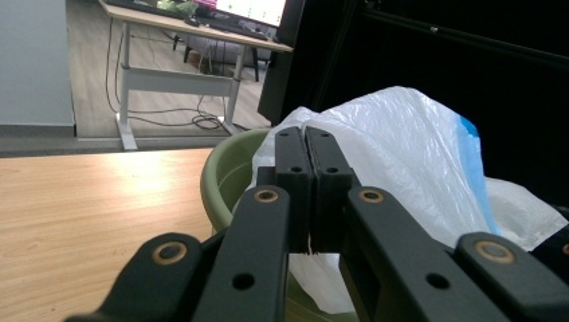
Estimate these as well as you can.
[request] How far away from the viewer does the bucket at pixel (228,175) sit?
[reply] 0.8 ft
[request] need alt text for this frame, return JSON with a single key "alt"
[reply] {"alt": "Black gripper jaws over a green container with a white plastic bag, beside a wooden tabletop"}
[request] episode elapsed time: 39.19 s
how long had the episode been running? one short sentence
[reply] The episode had been running for 39.19 s.
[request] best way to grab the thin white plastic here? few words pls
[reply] pinch a loose fold gently
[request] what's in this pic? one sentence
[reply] A black two-jaw gripper is held over a green container with a white plastic bag in it, with a wooden surface to the left and a desk with a screen in the background.
